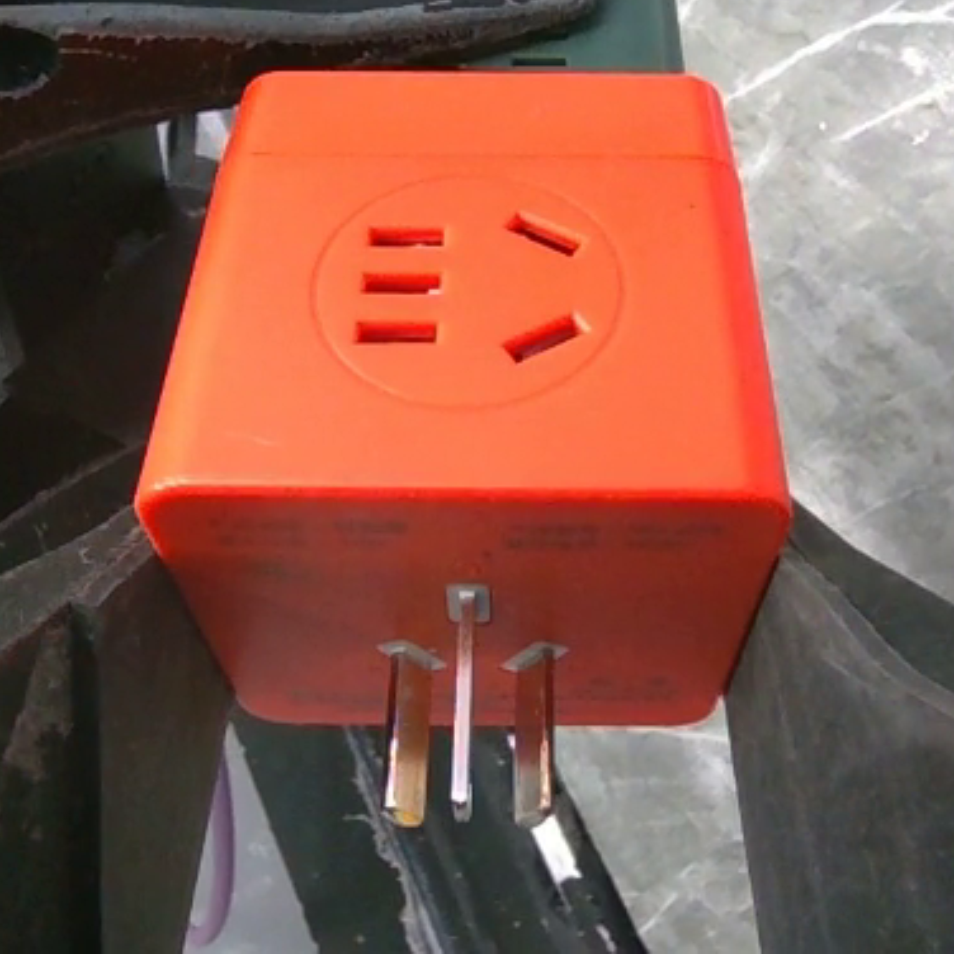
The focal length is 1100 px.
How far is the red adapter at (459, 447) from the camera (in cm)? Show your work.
True size ≈ 5.7 cm
Opposite edges: (148, 447), (780, 447)
Apparent size = 780 - 148 = 632 px
Depth = focal length × true size / apparent size = 1100 × 5.7 / 632 = 9.9 cm
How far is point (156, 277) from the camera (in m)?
0.20
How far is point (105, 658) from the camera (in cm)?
9.2
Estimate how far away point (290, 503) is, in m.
0.10
